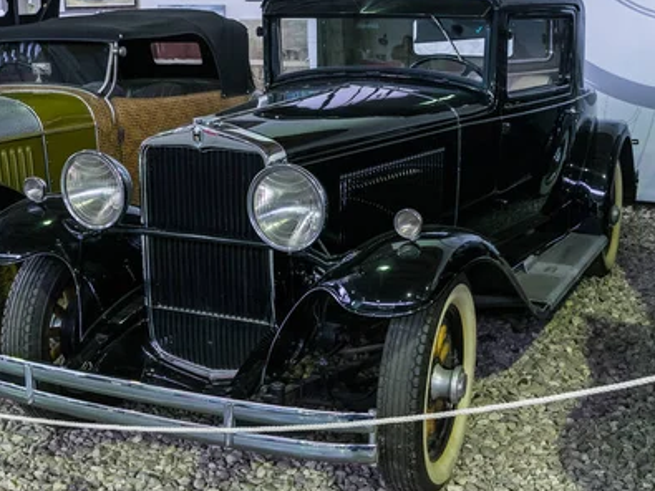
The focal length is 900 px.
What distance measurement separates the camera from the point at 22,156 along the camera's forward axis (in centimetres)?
458

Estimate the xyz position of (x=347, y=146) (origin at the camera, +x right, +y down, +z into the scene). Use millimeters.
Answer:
(73, -360, 3271)

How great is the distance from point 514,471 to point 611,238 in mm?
2467

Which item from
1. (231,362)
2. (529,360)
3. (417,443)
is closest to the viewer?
(417,443)

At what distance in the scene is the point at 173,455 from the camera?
337 centimetres

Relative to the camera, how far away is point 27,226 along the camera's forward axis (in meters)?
3.32

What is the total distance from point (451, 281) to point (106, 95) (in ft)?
9.46

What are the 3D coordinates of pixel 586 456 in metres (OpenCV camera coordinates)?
(0.94, 0.77, 3.27)

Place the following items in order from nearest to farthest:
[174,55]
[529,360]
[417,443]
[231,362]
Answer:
[417,443] < [231,362] < [529,360] < [174,55]

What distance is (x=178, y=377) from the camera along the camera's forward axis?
125 inches

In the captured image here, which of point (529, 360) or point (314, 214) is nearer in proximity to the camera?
point (314, 214)

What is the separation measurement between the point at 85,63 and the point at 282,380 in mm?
2954

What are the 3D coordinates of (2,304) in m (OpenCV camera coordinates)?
(-1.48, 0.27, 4.07)

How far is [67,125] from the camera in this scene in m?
4.76

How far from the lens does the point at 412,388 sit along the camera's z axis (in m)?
2.69

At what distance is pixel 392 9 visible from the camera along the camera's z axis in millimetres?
3982

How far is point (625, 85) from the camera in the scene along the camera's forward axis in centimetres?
689

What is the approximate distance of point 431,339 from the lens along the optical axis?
9.05ft

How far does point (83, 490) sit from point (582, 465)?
176 cm

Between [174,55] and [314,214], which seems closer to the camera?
[314,214]

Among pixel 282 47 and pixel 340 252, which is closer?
pixel 340 252

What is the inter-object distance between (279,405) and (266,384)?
0.48ft

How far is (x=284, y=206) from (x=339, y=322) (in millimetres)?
495
